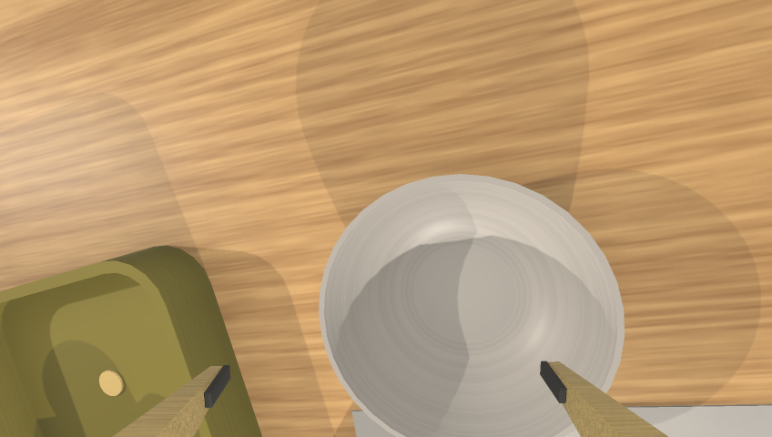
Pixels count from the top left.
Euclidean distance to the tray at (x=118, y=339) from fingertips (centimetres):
28.4
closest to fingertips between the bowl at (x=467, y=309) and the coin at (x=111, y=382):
bowl
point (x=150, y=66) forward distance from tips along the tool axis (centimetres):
17.8
